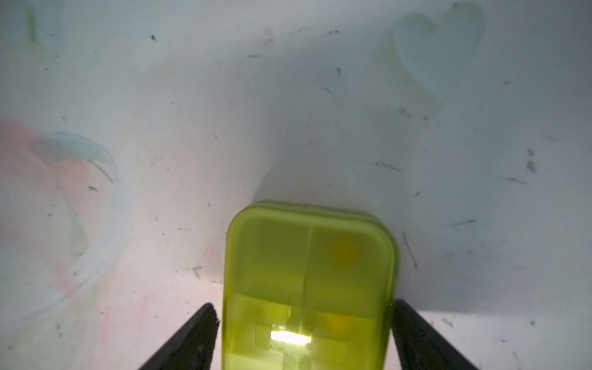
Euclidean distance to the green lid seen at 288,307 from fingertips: 1.1 centimetres
